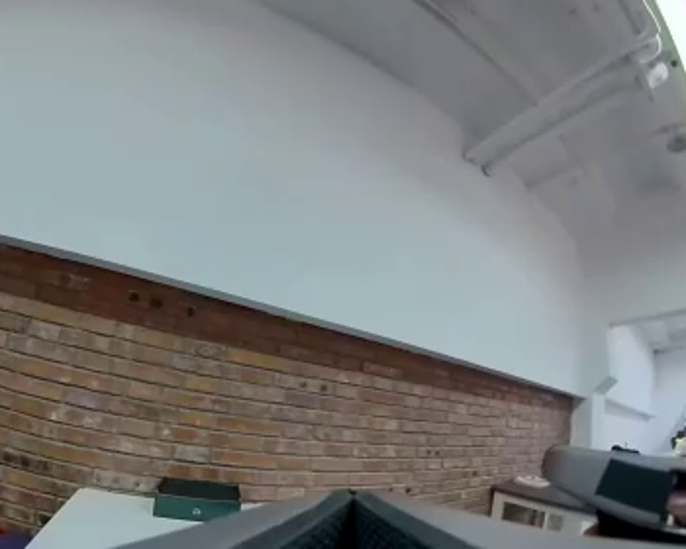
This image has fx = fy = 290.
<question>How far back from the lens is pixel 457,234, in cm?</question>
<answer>161.4</answer>
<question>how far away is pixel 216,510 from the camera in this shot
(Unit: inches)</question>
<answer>24.3</answer>
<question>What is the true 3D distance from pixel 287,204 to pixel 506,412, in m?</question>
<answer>1.750</answer>
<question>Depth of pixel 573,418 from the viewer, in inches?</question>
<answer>83.0</answer>
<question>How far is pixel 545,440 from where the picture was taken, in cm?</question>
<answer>178.0</answer>
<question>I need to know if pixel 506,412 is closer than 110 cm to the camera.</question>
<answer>no</answer>
